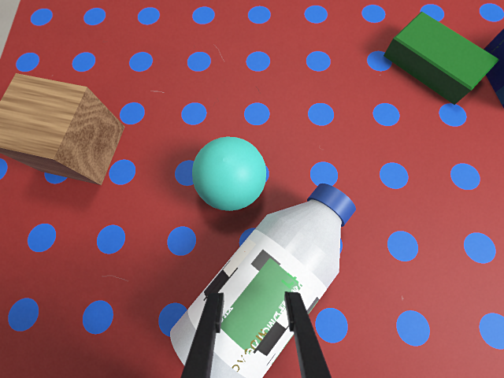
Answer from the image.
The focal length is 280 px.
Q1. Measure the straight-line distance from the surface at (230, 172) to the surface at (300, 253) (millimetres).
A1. About 65 millimeters

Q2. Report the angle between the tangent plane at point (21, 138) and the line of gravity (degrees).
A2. About 90 deg

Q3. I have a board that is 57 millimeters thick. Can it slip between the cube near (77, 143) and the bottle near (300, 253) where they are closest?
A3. Yes

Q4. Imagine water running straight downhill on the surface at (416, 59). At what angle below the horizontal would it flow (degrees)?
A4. About 89 deg

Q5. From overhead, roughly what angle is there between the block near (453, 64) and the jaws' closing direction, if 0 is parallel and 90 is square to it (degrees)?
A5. About 46 deg

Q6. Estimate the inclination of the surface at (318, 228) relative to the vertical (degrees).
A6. About 58 deg

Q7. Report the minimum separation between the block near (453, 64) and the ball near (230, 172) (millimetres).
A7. About 157 millimeters

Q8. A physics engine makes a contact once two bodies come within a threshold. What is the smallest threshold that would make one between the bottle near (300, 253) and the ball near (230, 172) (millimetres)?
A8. About 14 millimeters

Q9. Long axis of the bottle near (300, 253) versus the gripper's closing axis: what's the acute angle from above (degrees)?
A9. About 49 deg

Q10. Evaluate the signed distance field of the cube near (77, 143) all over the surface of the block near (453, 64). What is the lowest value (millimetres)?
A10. About 244 millimeters

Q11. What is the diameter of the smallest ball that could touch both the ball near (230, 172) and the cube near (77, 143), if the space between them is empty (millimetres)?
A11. About 81 millimeters

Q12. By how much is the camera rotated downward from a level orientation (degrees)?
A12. About 73 deg

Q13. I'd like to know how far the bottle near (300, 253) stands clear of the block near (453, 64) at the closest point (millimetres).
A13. About 144 millimeters

